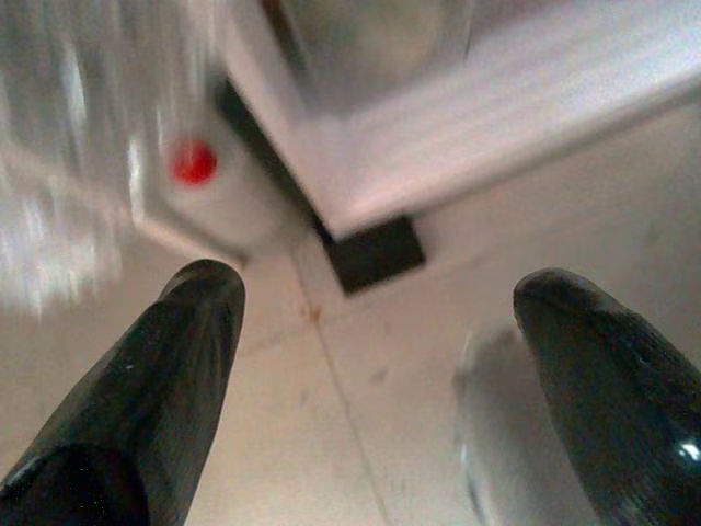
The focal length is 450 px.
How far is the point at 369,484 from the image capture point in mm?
546

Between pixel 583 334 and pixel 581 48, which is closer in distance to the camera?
pixel 583 334

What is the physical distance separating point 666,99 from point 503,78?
0.582ft

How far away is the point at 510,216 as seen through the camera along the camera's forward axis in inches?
22.67

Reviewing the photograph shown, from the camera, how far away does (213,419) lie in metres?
0.08

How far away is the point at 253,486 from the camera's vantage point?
0.56 m

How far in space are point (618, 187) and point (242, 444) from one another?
58.1 cm

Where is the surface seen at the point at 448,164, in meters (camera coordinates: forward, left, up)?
(0.507, -0.101, 0.113)

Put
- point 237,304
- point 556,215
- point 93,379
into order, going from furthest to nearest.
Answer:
point 556,215
point 237,304
point 93,379

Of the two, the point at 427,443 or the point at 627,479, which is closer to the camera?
the point at 627,479

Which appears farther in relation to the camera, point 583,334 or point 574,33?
point 574,33

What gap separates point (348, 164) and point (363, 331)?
8.35 inches

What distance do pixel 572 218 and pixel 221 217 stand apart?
425 millimetres

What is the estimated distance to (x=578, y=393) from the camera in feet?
0.25

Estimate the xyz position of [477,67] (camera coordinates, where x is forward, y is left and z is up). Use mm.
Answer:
(501, -132, 222)

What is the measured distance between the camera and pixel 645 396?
6.1 cm

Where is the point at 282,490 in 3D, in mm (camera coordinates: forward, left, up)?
(557, 97, -282)

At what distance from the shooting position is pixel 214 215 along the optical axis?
42.6 cm

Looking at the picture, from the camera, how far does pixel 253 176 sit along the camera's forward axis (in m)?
0.41

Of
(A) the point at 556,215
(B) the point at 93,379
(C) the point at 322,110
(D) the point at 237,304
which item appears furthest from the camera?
(A) the point at 556,215

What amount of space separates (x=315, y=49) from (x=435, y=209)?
0.862 ft

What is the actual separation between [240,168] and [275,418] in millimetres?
335

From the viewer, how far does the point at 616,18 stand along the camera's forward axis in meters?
0.50
